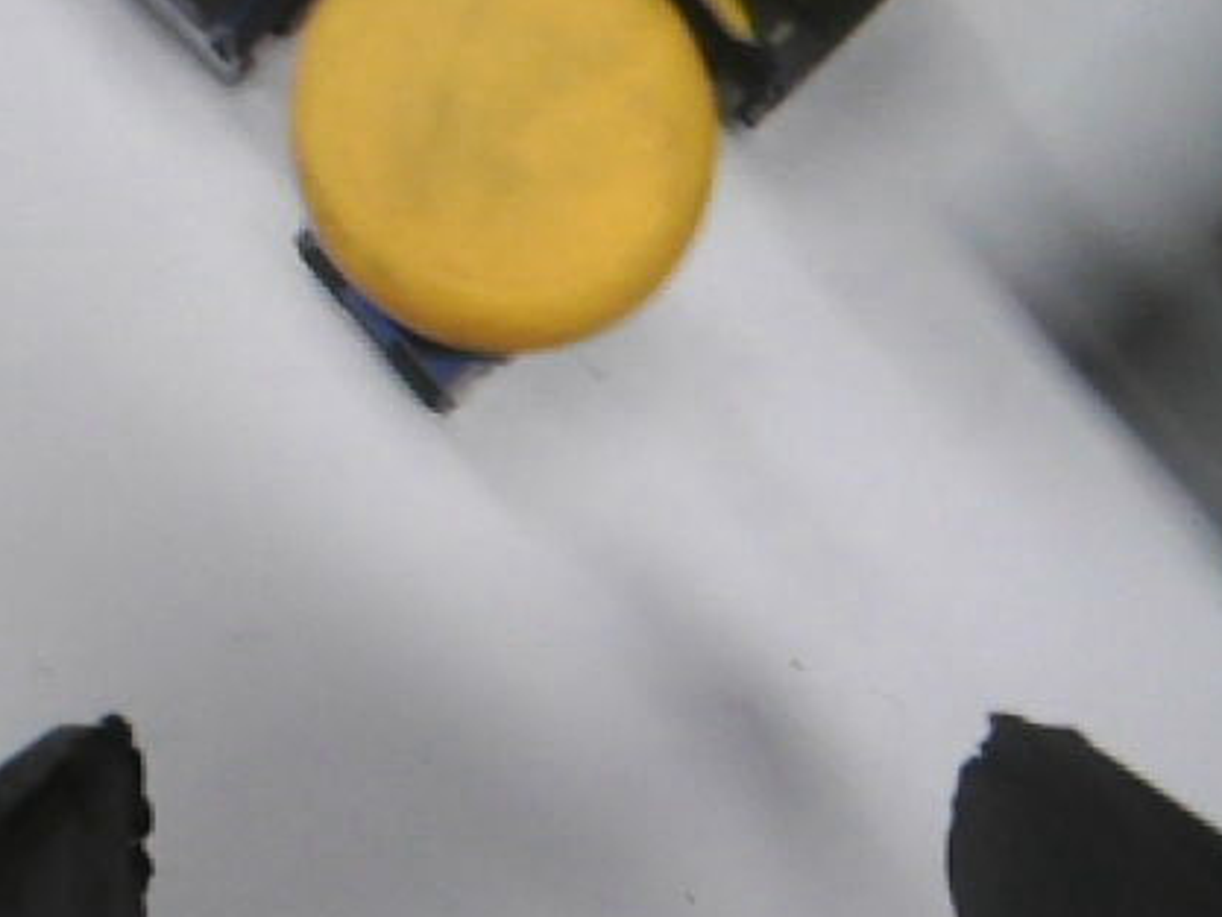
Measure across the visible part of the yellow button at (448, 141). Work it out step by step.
Real size: about 3.7 cm
Edge pixels: (301, 171), (709, 90)
Size in pixels = sqrt((709 - 301)^2 + (171 - 90)^2) = 416 px
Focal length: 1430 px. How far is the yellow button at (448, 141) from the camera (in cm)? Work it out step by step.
Depth = focal length * real size / size in pixels = 1430 * 3.7 / 416 = 12.7 cm
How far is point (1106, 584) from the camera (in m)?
0.21
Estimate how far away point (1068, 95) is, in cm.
20.7
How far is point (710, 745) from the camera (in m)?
0.20
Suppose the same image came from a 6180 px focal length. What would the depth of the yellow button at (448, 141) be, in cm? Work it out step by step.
Depth = focal length * real size / size in pixels = 6180 * 3.7 / 416 = 55.0 cm
